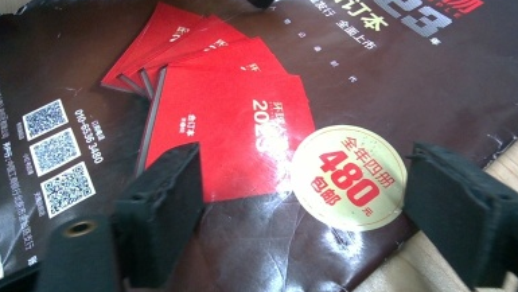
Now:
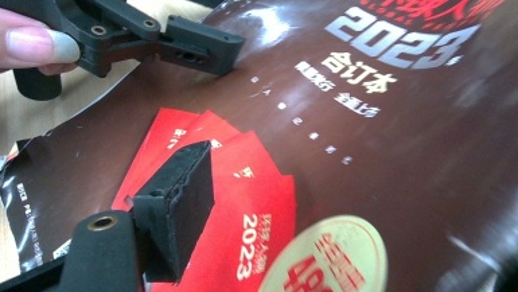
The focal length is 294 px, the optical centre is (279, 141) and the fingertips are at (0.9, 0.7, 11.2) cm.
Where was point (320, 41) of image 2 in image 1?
out of view
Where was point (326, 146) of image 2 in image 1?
[330, 59]
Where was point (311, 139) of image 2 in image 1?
[315, 50]
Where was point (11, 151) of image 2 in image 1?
out of view
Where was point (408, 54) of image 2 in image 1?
[398, 6]
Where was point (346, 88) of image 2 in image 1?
[346, 17]
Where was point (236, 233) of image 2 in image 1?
[246, 113]
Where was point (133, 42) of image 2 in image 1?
out of view
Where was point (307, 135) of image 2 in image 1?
[312, 47]
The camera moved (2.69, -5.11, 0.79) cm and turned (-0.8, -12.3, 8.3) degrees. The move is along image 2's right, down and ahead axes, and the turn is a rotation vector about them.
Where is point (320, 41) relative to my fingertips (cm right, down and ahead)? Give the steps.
Same point in image 1: out of view, so can't triangulate
Depth: about 15.7 cm
Right of the camera = (x - centre x) * depth / focal length = (320 - 279) * 15.7 / 294 = 2.2 cm
Down from the camera = (y - centre y) * depth / focal length = (41 - 141) * 15.7 / 294 = -5.3 cm
Offset = (right, down, depth) - fingertips = (2.2, -5.3, 15.7) - (0.9, 0.7, 11.2) = (1.3, -6.0, 4.5) cm
Between the fingers? no
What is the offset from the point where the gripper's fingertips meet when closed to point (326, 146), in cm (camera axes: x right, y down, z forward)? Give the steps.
Same point in image 1: (330, 59)
Lens distortion: small
With the camera's turn undone = (330, 59) rotated by (0.8, 12.3, -8.3) degrees = (385, 38)
Disparity in y = 38 - 146 = -108 px
Pixels from centre = 38 - 141 = -103 px
Depth = (focal length * move down - pixels from centre * move ahead) / disparity = (294 * (-5.11) - (-103) * 0.79) / (-108) = (-1502.34 - (-81.37)) / (-108) = -1420.97 / (-108) = 13.2 cm
Right of the camera = (x - centre x) * depth / focal length = (326 - 279) * 13.2 / 294 = 2.1 cm
Down from the camera = (y - centre y) * depth / focal length = (146 - 141) * 13.2 / 294 = 0.2 cm
Offset = (right, down, depth) - fingertips = (2.1, 0.2, 13.2) - (0.9, 0.7, 11.2) = (1.2, -0.5, 2.0) cm
Between the fingers? no
